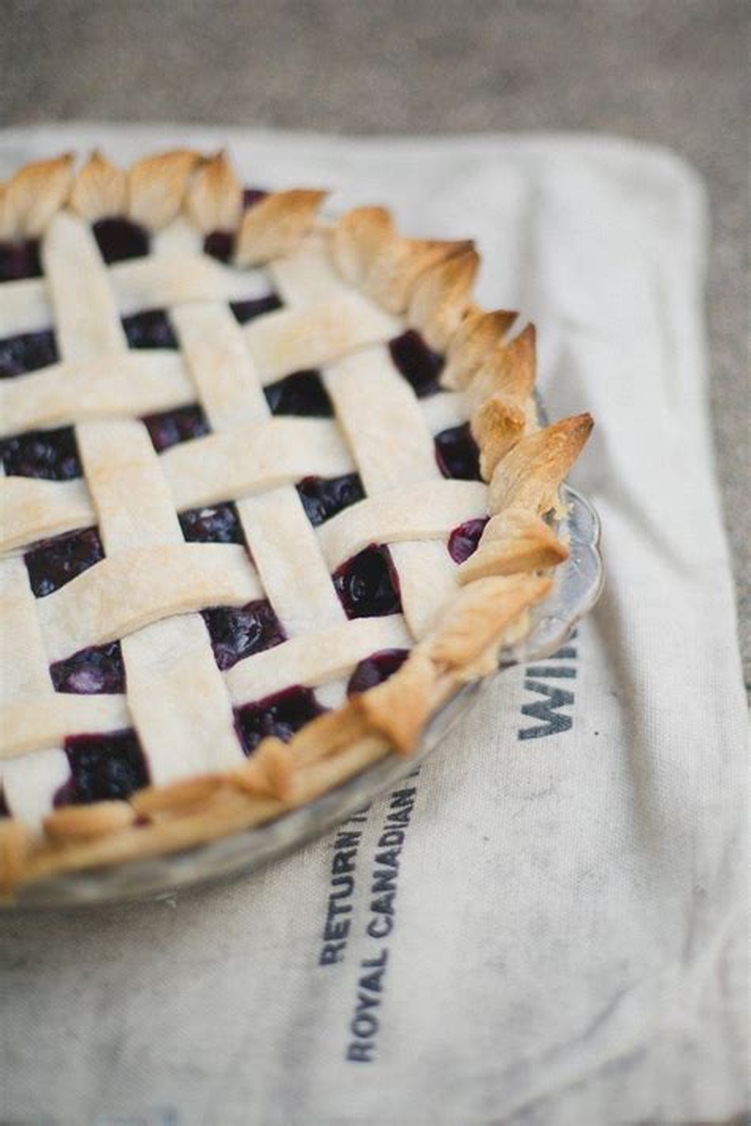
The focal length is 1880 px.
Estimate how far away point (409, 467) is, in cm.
65.3
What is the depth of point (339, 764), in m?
0.56
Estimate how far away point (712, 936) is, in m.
0.60
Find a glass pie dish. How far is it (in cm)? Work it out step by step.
Pixel: (360, 786)
Opposite edges: (18, 909), (602, 577)
Size in the image = √((602 − 18)² + (909 − 577)²) = 672 px
Actual size ≈ 20.0 cm
Depth = focal length × actual size ÷ size in the image = 1880 × 20.0 ÷ 672 = 56.0 cm
